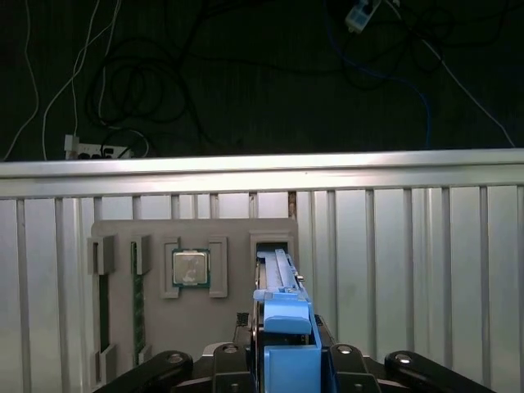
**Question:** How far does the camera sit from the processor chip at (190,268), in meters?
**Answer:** 0.311m.

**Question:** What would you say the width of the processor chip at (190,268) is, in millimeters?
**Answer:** 35mm.

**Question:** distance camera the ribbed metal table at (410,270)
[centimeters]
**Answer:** 33.4cm.

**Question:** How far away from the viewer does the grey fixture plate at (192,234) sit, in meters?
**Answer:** 0.320m.

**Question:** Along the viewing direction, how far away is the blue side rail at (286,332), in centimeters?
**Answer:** 12.2cm.

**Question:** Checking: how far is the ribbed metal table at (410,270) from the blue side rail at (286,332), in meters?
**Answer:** 0.258m.

